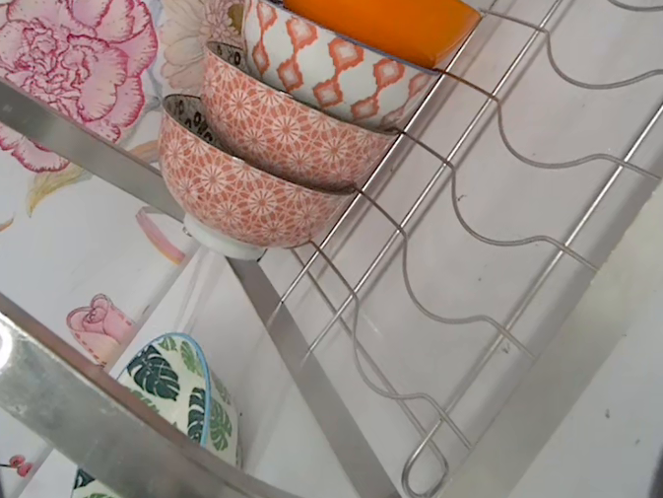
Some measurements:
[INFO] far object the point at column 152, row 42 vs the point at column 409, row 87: The point at column 152, row 42.
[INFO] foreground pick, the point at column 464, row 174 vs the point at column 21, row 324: The point at column 21, row 324.
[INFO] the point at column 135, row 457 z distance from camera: 0.194 m.
